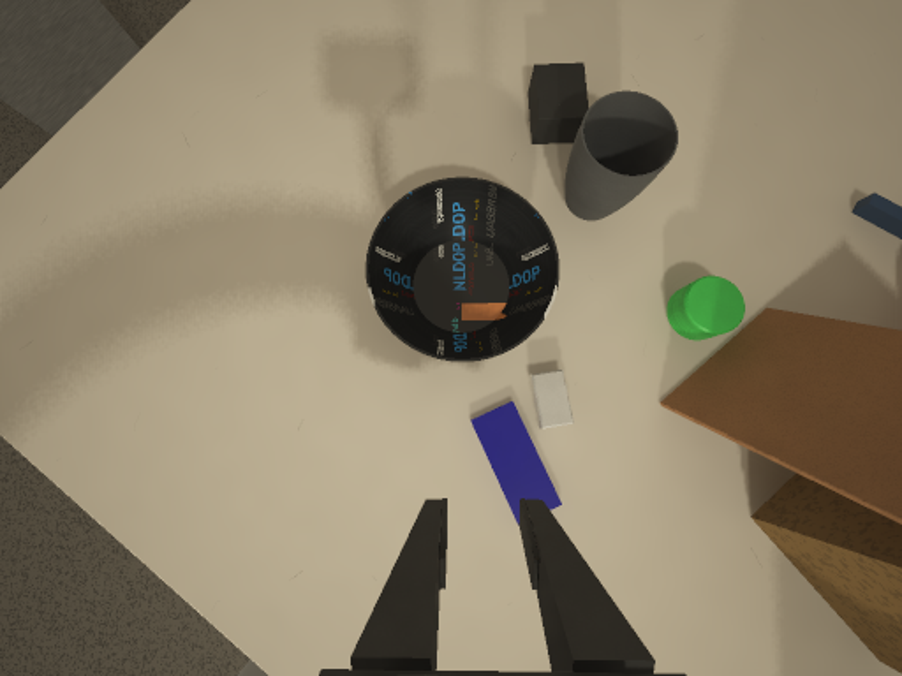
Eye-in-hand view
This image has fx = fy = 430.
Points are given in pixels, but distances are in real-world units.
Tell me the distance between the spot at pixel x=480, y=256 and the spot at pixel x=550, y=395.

0.108 metres.

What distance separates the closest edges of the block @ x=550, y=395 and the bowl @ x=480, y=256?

0.033 metres.

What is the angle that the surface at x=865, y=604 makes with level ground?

90°.

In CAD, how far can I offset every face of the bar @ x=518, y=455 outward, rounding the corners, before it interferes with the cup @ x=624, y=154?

0.139 metres.

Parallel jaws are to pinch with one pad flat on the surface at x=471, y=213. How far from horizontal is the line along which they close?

34°.

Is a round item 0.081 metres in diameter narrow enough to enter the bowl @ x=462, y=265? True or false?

True.

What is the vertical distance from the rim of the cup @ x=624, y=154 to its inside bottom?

0.069 metres.

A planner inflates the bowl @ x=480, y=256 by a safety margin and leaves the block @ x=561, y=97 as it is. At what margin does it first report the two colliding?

0.070 metres.

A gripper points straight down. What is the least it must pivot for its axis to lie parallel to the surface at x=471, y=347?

31°.

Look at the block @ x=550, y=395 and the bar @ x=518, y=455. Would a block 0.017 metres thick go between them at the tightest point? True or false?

False.

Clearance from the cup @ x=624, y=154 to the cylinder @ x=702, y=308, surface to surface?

0.067 metres.

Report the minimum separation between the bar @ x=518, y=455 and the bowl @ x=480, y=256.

0.043 metres.

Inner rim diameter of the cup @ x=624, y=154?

0.053 metres.

